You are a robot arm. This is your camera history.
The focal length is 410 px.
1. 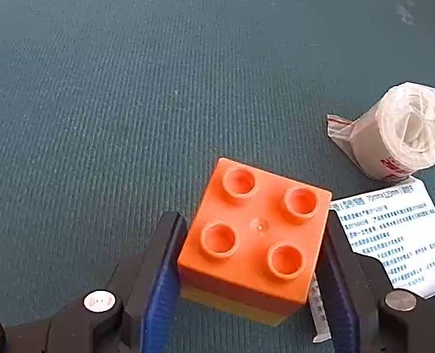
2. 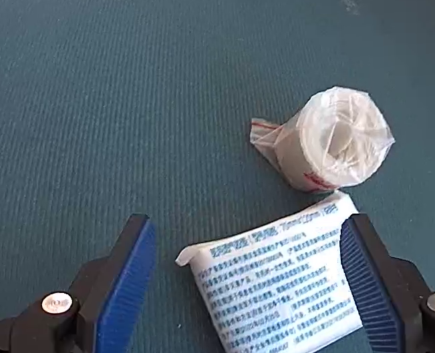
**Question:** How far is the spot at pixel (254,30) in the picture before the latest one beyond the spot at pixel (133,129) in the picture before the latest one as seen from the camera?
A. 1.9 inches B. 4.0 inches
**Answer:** A

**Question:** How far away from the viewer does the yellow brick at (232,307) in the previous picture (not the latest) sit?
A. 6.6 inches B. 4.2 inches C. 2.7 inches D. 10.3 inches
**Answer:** B

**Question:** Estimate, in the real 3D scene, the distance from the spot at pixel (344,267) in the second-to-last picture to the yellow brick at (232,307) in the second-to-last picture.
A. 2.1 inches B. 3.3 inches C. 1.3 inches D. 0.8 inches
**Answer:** C

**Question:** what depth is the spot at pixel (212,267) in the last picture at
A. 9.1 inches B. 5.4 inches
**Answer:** B

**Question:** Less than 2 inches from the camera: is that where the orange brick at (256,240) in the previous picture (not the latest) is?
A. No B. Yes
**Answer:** A

